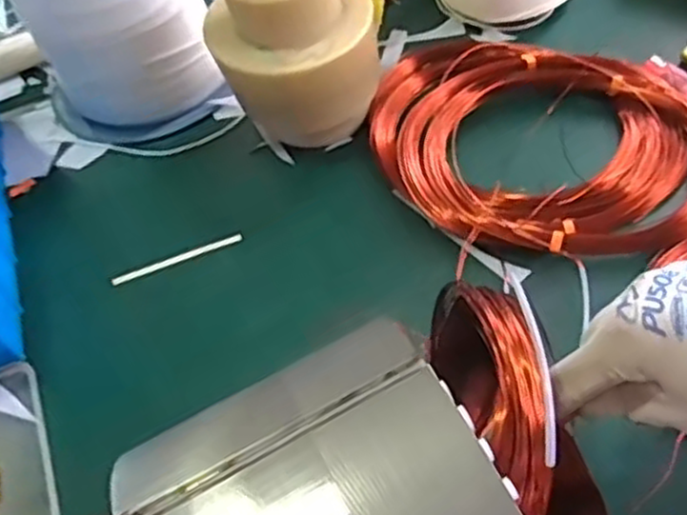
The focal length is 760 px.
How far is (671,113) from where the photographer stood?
20.20 inches

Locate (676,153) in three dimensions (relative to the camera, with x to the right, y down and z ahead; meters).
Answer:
(0.235, -0.074, 0.504)

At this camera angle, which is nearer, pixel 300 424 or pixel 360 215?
pixel 300 424

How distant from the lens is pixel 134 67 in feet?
2.02

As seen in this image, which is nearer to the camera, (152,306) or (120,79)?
(152,306)

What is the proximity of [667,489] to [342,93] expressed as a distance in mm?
356

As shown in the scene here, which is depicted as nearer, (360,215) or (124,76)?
(360,215)

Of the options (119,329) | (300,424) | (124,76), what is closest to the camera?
(300,424)

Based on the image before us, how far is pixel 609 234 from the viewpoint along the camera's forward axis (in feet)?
1.58

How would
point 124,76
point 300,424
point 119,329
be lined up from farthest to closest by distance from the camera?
point 124,76
point 119,329
point 300,424

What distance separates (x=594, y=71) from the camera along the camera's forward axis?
550mm

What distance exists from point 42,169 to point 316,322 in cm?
27.0

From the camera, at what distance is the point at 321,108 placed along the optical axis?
0.57 m

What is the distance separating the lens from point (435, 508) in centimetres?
20.8

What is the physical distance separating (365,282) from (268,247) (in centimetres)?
8.3

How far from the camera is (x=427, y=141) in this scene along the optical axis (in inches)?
20.34

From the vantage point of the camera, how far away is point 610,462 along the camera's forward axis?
0.39 m

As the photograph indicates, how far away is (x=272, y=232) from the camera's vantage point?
1.788 feet

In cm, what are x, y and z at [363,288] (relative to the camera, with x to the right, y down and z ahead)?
(1.5, 2.0, 48.6)

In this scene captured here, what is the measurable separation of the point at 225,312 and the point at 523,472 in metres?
0.30

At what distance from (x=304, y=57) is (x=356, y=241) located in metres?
0.12

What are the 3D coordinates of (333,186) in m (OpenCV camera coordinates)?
(-0.004, -0.050, 0.558)

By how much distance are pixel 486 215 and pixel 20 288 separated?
313 mm
